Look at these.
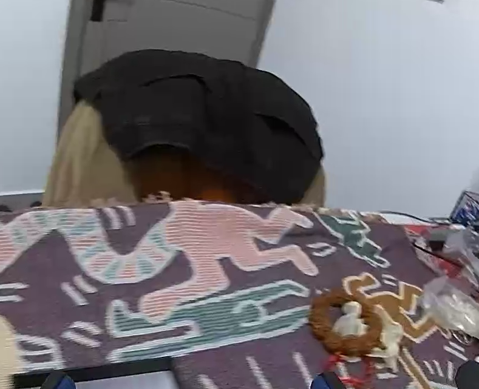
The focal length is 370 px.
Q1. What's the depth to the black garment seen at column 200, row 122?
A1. Looks like 0.643 m.

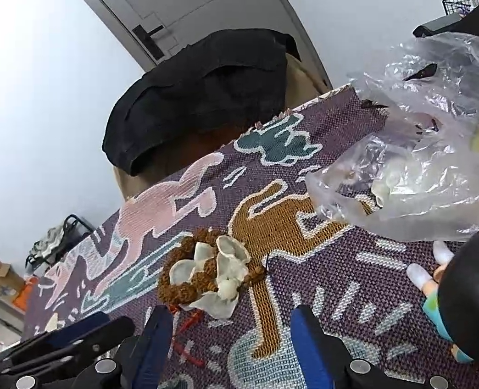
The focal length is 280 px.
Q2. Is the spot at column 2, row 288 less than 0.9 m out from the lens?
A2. no

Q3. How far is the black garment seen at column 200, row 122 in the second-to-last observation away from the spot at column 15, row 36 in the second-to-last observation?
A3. The distance is about 1.090 m.

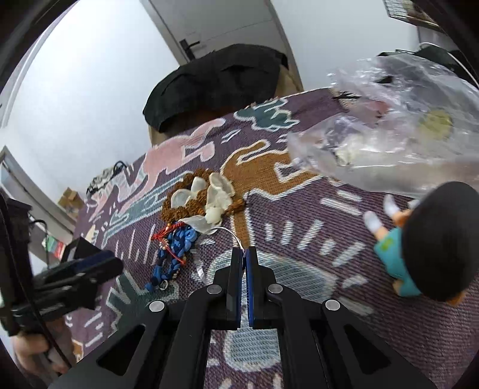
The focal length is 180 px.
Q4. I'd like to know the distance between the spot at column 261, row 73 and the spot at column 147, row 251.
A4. They're about 0.510 m apart.

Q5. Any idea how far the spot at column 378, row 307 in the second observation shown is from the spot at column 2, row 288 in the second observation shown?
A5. They're about 2.900 m apart.

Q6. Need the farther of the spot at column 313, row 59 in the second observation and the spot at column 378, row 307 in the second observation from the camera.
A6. That would be the spot at column 313, row 59 in the second observation.

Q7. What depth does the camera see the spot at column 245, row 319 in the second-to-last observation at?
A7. Approximately 0.215 m.

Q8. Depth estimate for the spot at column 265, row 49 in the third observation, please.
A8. Roughly 0.428 m.

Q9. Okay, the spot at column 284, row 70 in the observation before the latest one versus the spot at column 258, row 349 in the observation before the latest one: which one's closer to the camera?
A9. The spot at column 258, row 349 in the observation before the latest one is nearer.

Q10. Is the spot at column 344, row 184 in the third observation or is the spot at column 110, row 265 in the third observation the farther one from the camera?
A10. The spot at column 344, row 184 in the third observation is further away.

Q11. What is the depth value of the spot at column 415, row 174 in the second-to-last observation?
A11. It's about 0.148 m away.

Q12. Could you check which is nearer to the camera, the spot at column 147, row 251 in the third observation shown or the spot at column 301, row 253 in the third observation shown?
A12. The spot at column 301, row 253 in the third observation shown.

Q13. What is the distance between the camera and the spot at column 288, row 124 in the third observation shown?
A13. That's 0.269 m.

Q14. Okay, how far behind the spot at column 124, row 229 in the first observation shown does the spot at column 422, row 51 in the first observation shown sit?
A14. I'd say 0.615 m.

